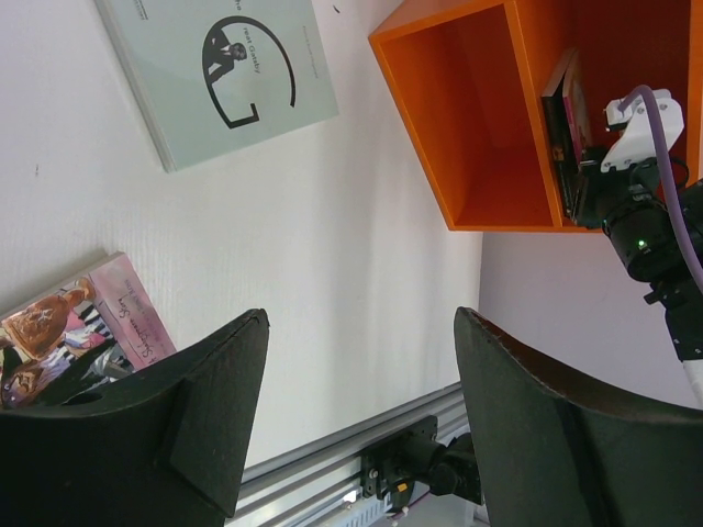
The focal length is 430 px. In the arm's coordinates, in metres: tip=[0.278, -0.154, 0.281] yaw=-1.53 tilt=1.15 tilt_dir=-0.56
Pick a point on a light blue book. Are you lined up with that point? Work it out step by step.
Light blue book: at (227, 76)
Where the gripper would land if lowered vertically: (94, 288)
Error right in the image ≈ 0.108 m
Error up in the image ≈ 0.184 m
Image right, in the arm's axes = (cos(yaw), sin(yaw)) = (cos(-1.53), sin(-1.53)) = (0.041, -0.999)
Image up, in the arm's axes = (-sin(yaw), cos(yaw)) = (0.999, 0.041)
Move = error right × image right + error up × image up = 0.108 × (0.041, -0.999) + 0.184 × (0.999, 0.041) = (0.188, -0.100) m
New position = tip + move = (0.278, -0.154) + (0.188, -0.100) = (0.466, -0.254) m
Length of the move = √(0.188² + (-0.100)²) = 0.213 m
Lined up (within 0.02 m)? 0.213 ≥ 0.02, so no
